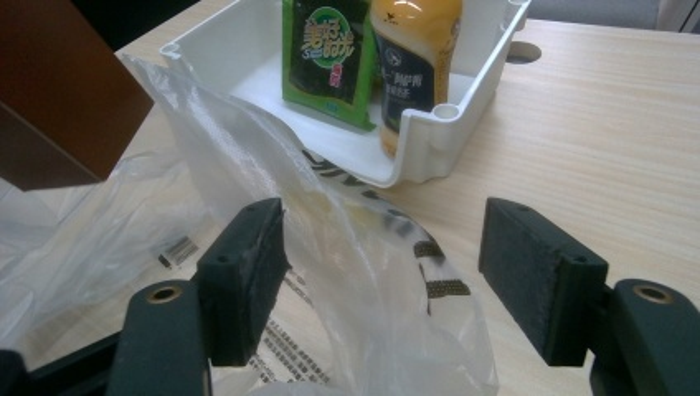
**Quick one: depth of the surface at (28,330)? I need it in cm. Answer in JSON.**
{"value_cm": 21.7}

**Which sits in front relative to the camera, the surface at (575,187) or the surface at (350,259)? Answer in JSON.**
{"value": "surface at (350,259)"}

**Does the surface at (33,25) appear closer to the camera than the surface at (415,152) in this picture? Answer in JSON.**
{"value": true}

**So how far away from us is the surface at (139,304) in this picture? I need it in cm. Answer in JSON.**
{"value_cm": 5.9}

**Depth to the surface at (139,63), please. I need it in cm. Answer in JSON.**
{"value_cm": 20.3}

